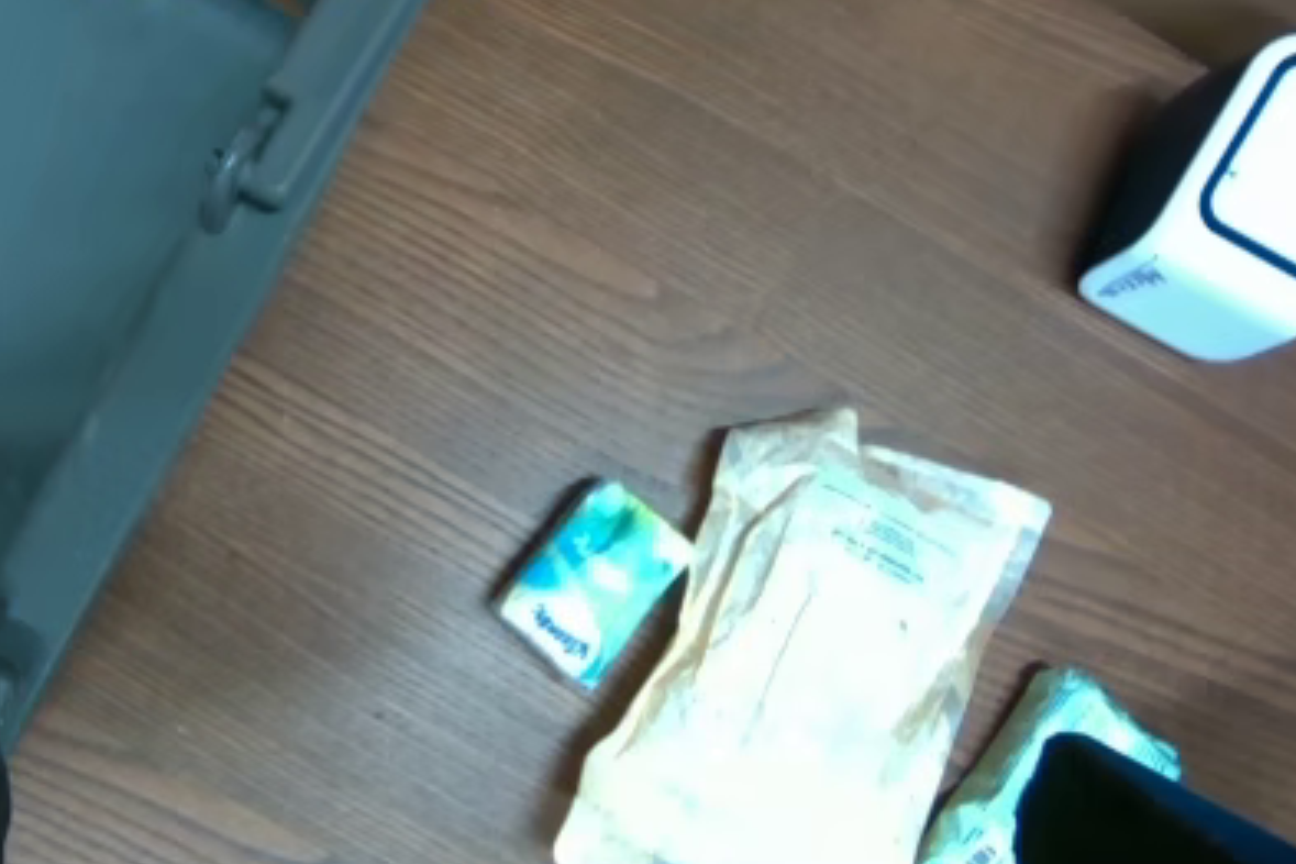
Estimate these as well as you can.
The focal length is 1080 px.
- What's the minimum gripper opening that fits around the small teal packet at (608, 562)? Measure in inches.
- ~2.0 inches
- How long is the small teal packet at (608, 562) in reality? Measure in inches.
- ~2.9 inches
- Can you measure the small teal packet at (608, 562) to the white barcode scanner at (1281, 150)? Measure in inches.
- ~13.5 inches
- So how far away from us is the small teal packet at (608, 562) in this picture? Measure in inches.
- ~17.3 inches
